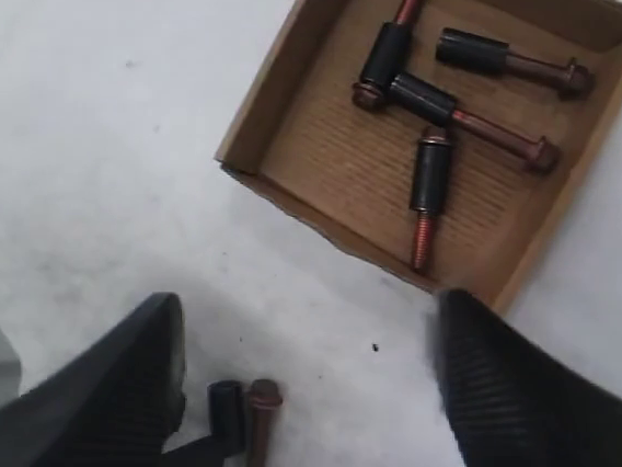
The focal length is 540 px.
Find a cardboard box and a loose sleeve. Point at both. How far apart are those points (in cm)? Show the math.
Cardboard box: at (278, 63), depth ≈ 27.8 cm
Loose sleeve: at (225, 413), depth ≈ 28.2 cm
Offset across the image ≈ 18.4 cm
Depth offset = 28.2 − 27.8 = 0.4 cm
Distance = √(offset across the image² + depth offset²) = √(18.4² + 0.4²) = 18.4 cm
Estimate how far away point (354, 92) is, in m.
0.297
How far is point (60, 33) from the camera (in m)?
0.341
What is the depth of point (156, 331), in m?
0.098
